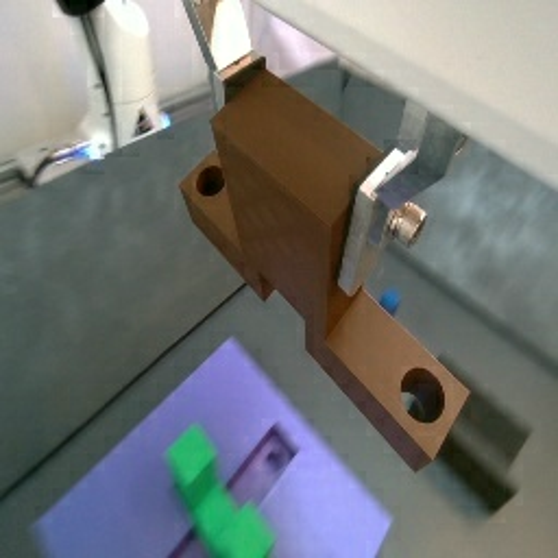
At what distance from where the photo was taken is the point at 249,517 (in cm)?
26.5

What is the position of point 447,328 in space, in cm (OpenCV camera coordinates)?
(27.8, 5.6, 53.9)

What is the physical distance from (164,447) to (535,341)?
0.545 meters

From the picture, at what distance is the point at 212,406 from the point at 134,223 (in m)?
0.209

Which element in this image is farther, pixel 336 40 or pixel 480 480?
pixel 480 480

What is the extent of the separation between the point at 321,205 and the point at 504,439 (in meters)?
0.438

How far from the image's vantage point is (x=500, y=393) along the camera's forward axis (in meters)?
0.479

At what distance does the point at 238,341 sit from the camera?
49.3 cm

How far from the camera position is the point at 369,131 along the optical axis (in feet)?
2.213

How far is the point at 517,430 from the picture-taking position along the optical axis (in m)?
0.413

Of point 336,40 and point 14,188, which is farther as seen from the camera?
point 14,188

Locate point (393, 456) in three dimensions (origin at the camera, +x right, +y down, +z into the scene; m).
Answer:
(0.148, 0.161, 0.414)

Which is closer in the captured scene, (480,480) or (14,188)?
(480,480)

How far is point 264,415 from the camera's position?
1.223ft

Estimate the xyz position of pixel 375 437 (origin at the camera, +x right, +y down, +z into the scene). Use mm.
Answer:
(130, 147, 427)

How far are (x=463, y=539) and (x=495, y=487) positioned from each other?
0.056 m

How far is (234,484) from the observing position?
1.143ft

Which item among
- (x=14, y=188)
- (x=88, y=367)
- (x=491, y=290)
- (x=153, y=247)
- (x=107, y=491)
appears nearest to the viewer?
(x=107, y=491)

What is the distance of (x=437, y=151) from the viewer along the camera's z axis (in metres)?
0.091

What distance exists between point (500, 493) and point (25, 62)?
3.070ft

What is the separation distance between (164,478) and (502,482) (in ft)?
1.155

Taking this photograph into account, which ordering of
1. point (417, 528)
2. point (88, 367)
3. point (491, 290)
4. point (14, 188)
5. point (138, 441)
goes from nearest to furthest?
point (138, 441)
point (417, 528)
point (88, 367)
point (491, 290)
point (14, 188)

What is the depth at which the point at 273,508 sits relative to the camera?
0.320 m
